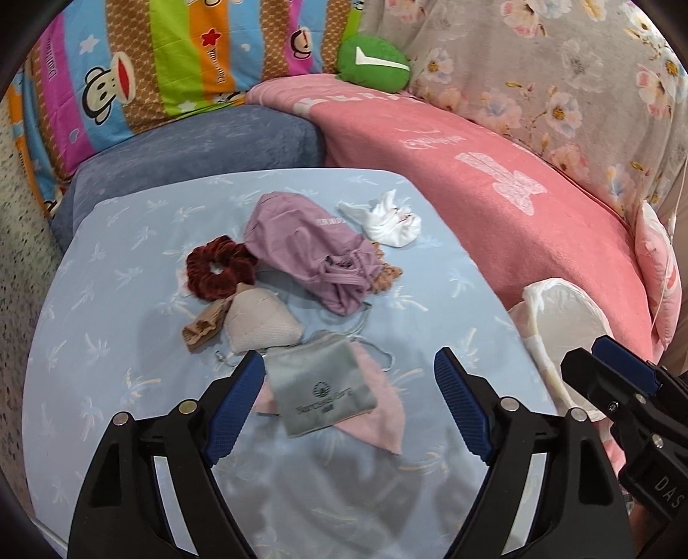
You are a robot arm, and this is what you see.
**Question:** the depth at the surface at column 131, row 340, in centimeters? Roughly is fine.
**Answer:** 20

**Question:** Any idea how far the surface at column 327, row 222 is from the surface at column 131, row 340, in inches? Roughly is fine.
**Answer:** 10

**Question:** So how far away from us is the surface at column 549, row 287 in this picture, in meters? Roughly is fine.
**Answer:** 0.34

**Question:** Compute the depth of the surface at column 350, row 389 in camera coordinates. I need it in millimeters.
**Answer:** 193

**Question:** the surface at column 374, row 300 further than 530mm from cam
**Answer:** nope

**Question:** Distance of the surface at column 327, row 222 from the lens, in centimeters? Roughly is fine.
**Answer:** 26

